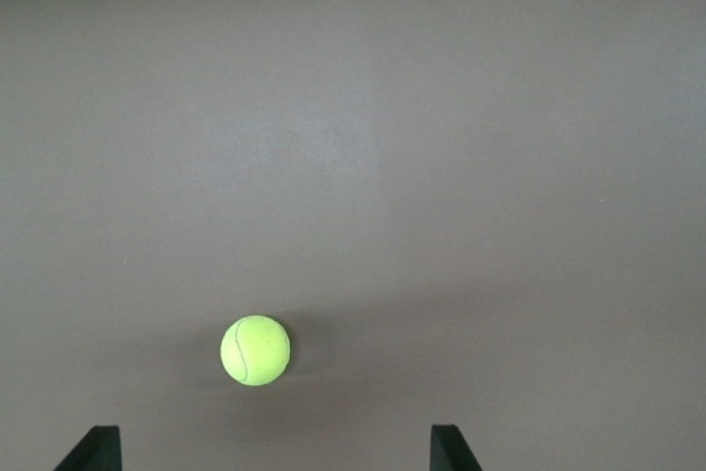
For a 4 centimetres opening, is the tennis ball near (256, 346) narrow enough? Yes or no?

no

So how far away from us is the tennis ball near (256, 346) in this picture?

about 485 millimetres

